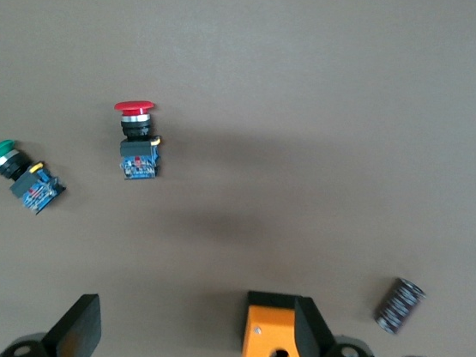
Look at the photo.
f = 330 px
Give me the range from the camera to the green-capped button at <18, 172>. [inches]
Along the camera's viewing axis, the green-capped button at <18, 172> is 13.7 inches out.
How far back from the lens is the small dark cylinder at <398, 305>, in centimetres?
Along the camera's viewing axis, the small dark cylinder at <398, 305> is 39.2 centimetres out.
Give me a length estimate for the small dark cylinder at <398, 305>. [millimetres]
The physical length of the small dark cylinder at <398, 305> comes to roughly 65 millimetres.
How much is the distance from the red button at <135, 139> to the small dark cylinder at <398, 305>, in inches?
The distance separating the red button at <135, 139> and the small dark cylinder at <398, 305> is roughly 14.1 inches.
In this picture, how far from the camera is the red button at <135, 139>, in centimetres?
The distance between the lens and the red button at <135, 139> is 34.2 centimetres.
